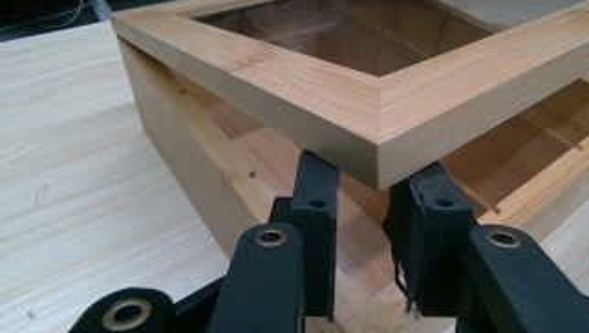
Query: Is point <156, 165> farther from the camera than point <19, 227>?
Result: Yes
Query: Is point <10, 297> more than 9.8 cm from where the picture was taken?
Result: Yes
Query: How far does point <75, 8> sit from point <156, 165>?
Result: Approx. 196.3 cm
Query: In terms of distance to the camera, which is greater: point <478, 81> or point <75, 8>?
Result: Point <75, 8>
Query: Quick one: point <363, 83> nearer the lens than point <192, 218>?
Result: Yes
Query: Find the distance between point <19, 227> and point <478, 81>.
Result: Approx. 25.2 cm
